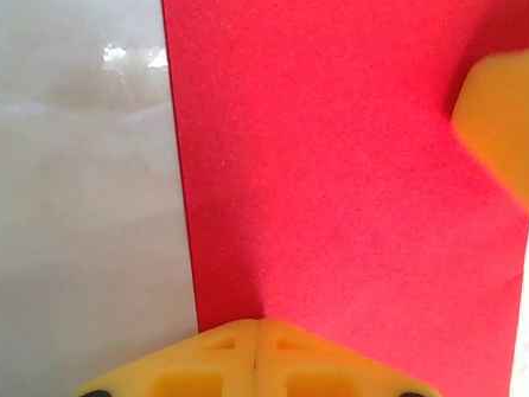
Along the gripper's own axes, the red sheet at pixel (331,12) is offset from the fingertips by 1.2 cm right, 6.2 cm up and 1.2 cm forward.
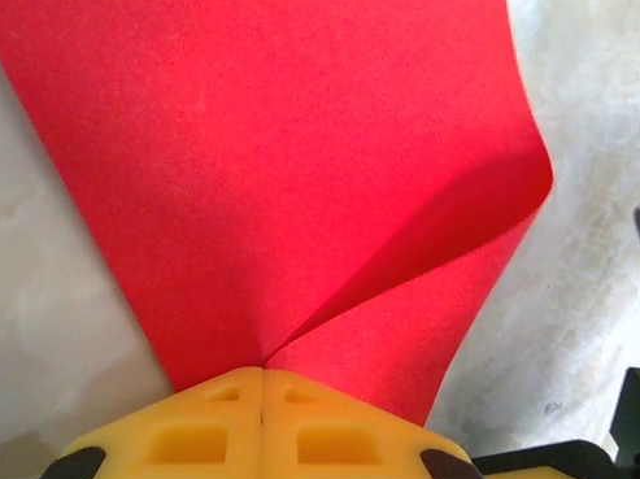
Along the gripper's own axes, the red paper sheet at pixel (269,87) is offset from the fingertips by 0.1 cm right, 5.4 cm up and 1.0 cm forward.
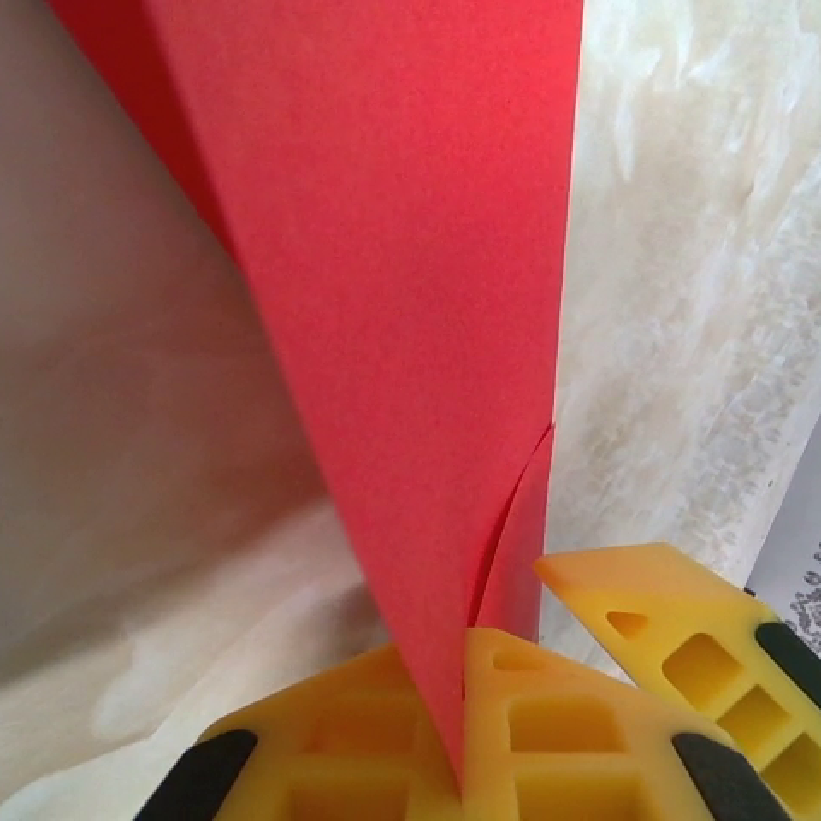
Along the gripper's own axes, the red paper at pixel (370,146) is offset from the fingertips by 1.0 cm left, 6.6 cm up and 0.7 cm forward.
